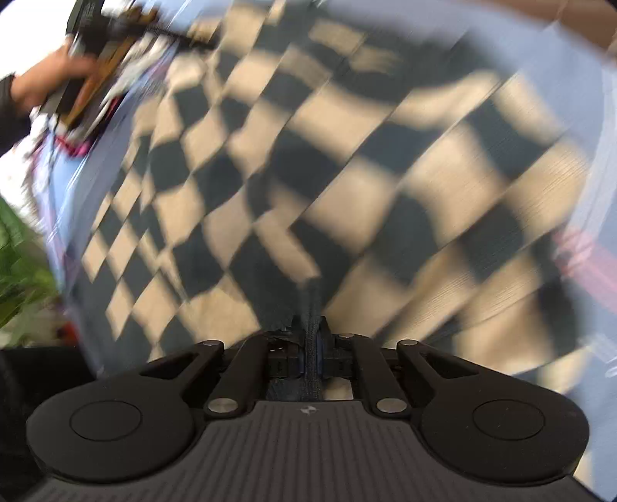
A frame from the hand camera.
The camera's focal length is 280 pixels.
(1) What is the distance between the camera and the surface at (370, 100)? (in millimeters)
Solution: 181
(2) The surface at (154, 346) closer than 600 millimeters to the lens? Yes or no?
Solution: Yes
(3) Depth to the surface at (74, 321), please. (in millimeters)
Solution: 321
(4) which is nearer, the surface at (288, 82) or the surface at (97, 79)
Solution: surface at (288, 82)
(5) Camera-to-surface at (363, 158) range? (in millimeters)
Solution: 175
(6) Looking at this photo, what's the depth of the surface at (428, 285)? (in millimeters)
Solution: 148
